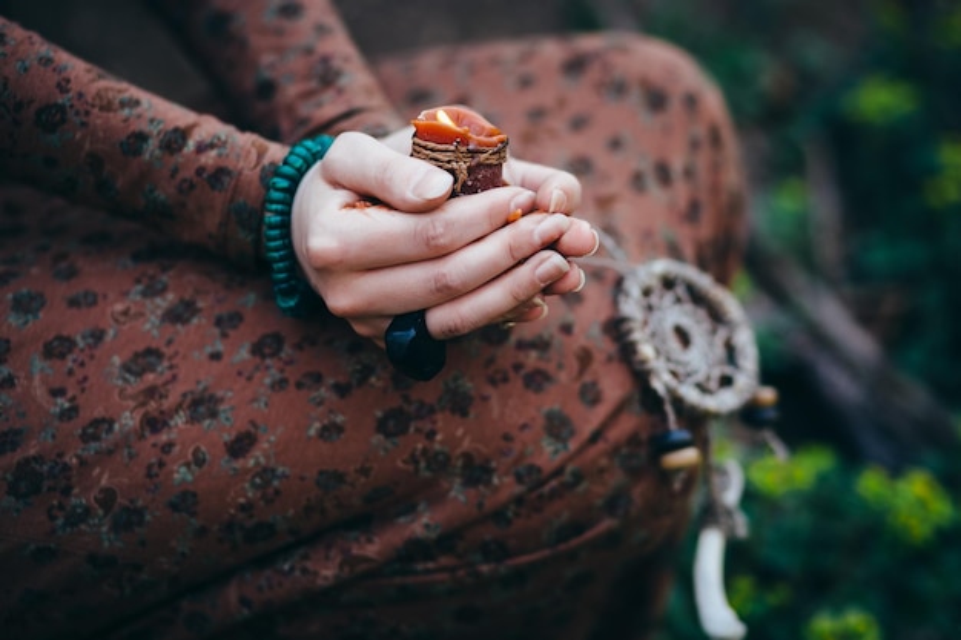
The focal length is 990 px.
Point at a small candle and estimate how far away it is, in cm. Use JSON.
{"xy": [461, 146], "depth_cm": 38.8}
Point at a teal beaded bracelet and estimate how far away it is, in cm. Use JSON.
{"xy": [280, 226], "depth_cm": 43.4}
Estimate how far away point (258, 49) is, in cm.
54.4
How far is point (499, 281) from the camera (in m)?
0.397
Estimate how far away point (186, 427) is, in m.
0.445
